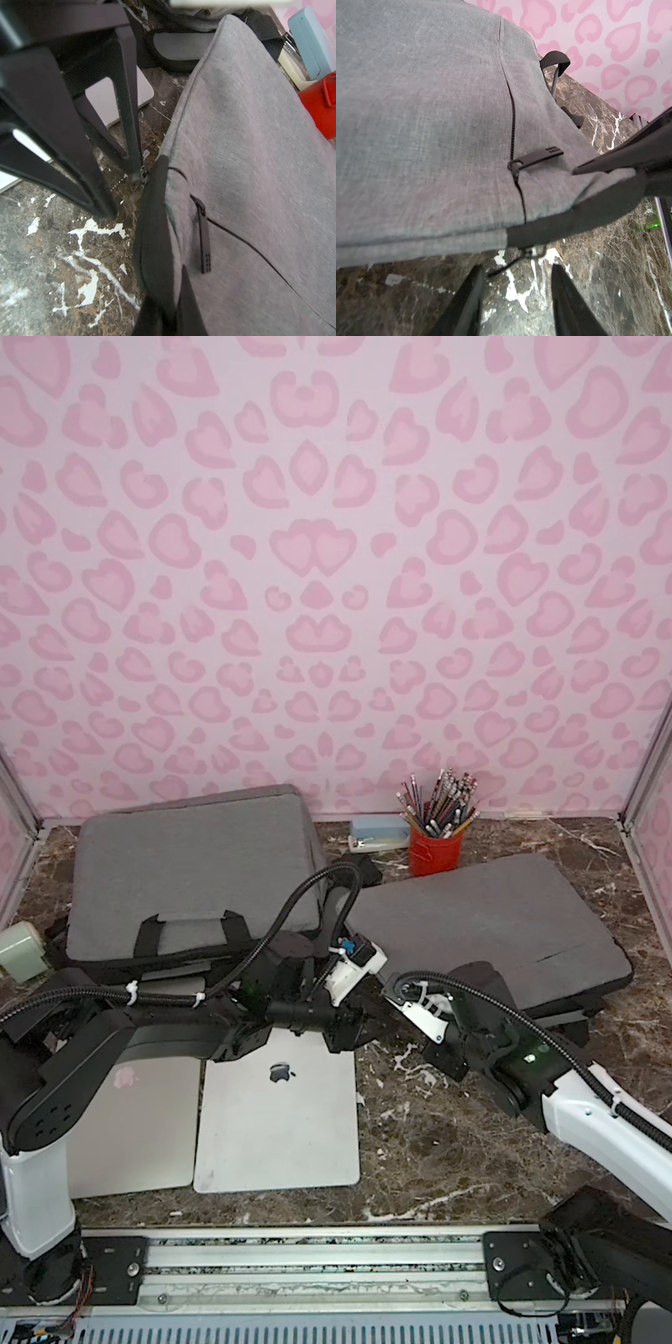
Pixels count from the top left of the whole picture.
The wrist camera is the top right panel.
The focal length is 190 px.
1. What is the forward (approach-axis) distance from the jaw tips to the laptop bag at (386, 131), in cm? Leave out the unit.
2.3
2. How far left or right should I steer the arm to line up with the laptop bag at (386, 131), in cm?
left by 6.2
